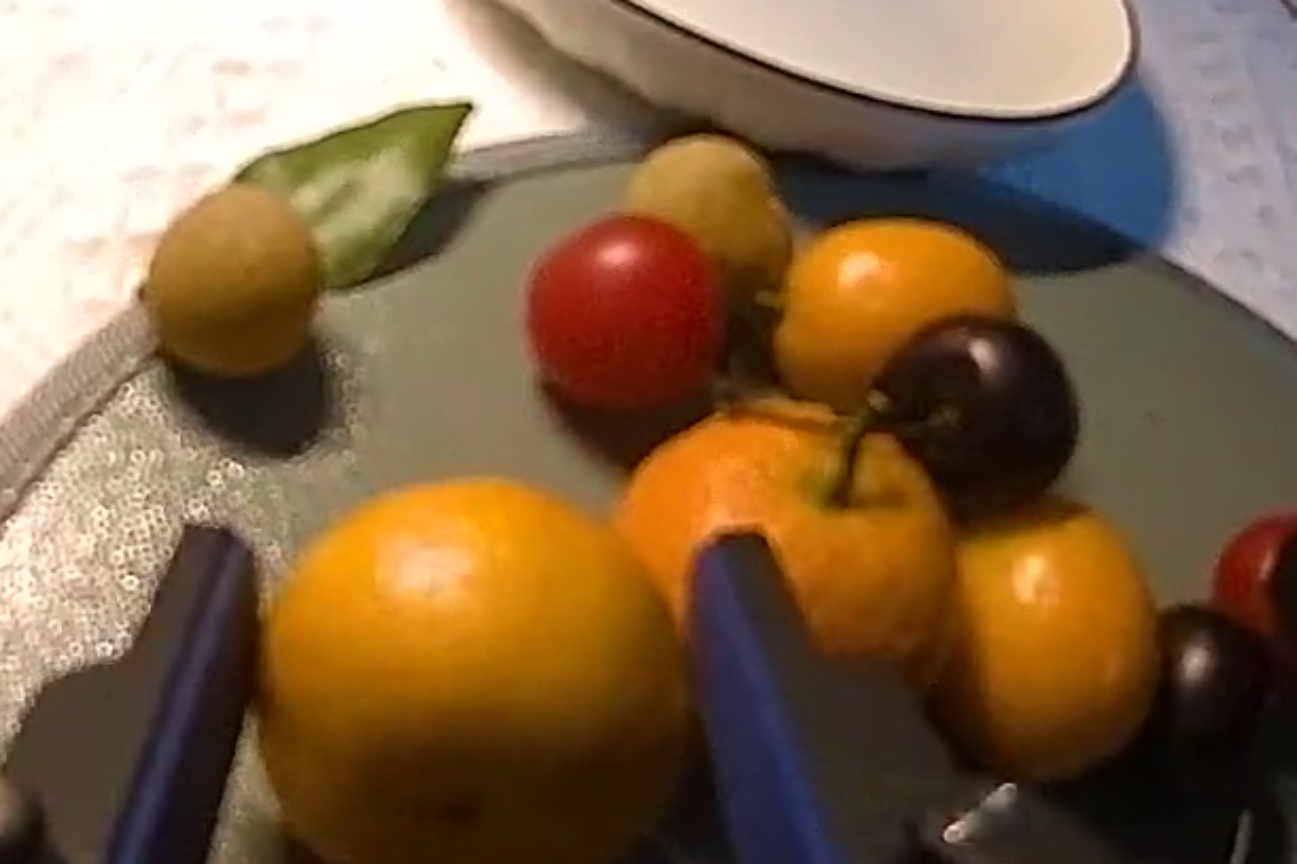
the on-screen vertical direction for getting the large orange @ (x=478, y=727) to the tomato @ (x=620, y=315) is up
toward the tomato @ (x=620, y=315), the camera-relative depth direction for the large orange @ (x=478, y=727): farther
